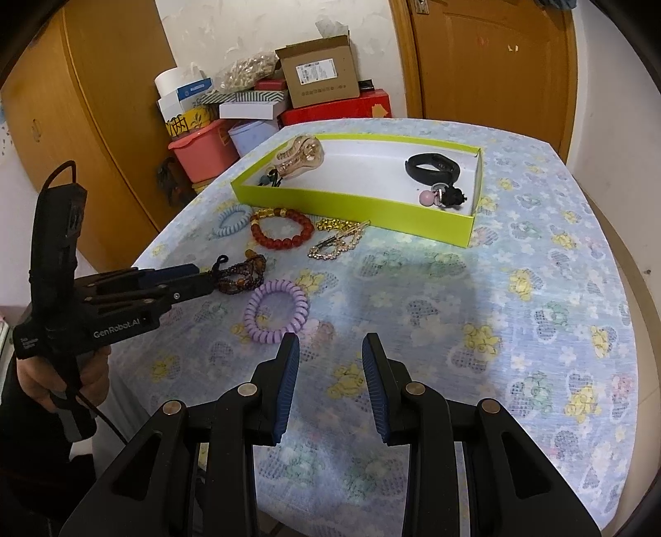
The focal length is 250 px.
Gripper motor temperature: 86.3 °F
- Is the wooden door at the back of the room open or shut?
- Shut
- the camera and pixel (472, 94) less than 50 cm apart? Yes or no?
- no
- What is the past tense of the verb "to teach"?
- Taught
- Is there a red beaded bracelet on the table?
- Yes, there is
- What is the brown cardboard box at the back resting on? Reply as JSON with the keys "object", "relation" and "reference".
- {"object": "brown cardboard box", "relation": "on", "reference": "red box"}
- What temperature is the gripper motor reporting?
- 86.3 °F
